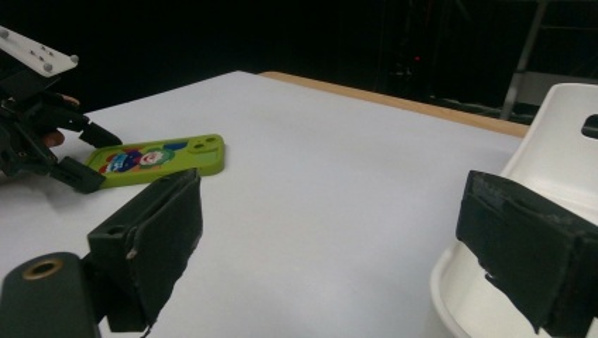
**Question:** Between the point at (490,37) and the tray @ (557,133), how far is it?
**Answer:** 191.5 cm.

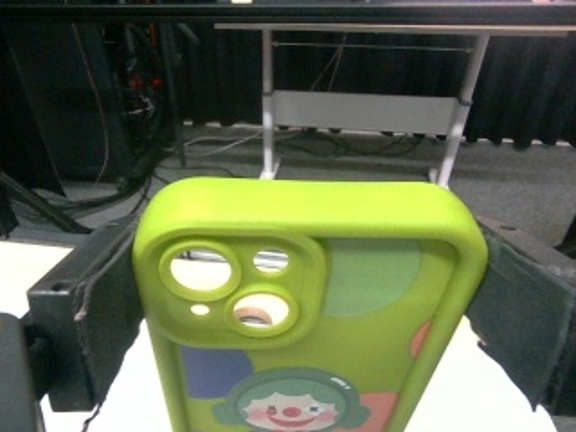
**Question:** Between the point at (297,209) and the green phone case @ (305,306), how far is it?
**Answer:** 2.2 cm.

